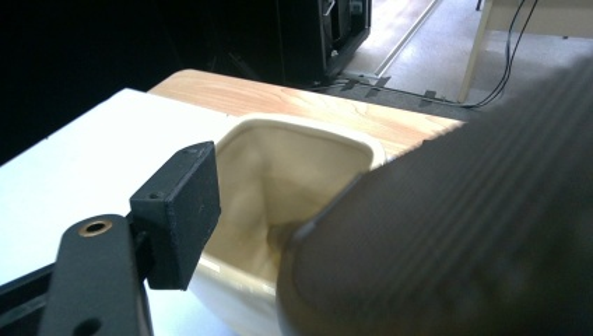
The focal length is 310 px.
closest between point (427, 59) and point (357, 149): point (357, 149)
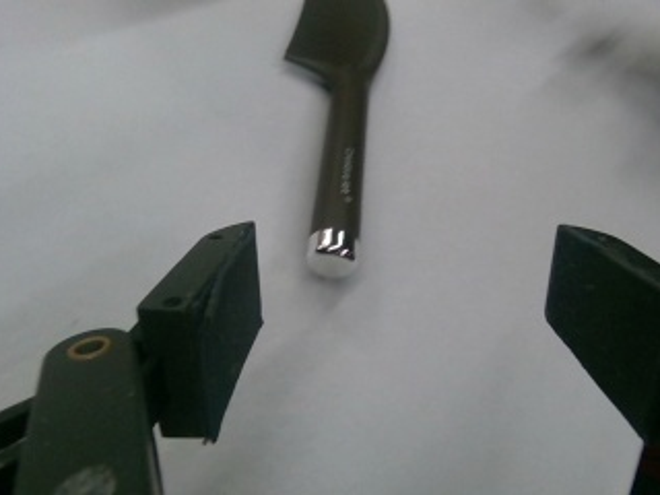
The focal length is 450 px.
closest between point (184, 130) and point (630, 405): point (630, 405)
